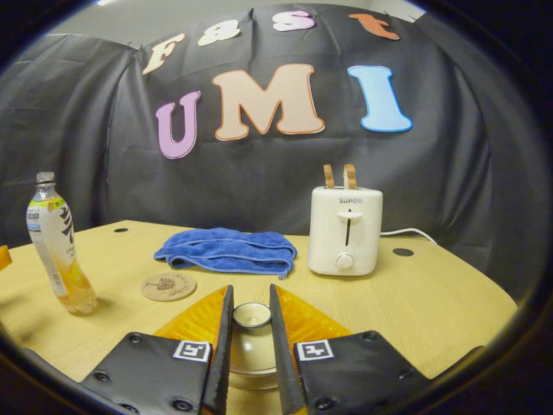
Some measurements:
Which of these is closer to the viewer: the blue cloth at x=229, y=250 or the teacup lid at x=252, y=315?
teacup lid
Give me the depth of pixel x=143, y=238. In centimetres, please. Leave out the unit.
57.7
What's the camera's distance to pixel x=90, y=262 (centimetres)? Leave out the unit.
32.2
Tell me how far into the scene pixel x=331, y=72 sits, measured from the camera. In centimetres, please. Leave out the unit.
57.3
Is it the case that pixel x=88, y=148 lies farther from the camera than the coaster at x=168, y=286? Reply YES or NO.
YES
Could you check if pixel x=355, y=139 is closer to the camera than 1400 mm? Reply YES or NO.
YES
